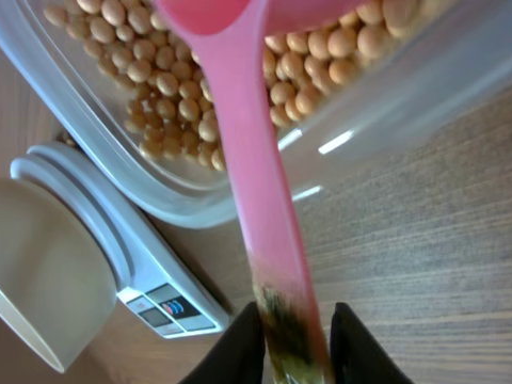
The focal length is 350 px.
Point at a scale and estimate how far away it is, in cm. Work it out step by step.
Pixel: (164, 294)
Edge pixels: (34, 146), (199, 334)
Size in the image = √((199 − 34)² + (334 − 146)²) = 250 px
True size ≈ 21.1 cm
Distance = focal length × true size ÷ size in the image = 350 × 21.1 ÷ 250 = 29.5 cm
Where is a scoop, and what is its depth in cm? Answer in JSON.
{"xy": [223, 27], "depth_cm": 6.4}
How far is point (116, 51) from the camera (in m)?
0.11
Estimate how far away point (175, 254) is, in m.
0.28
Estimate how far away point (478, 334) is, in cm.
15.8
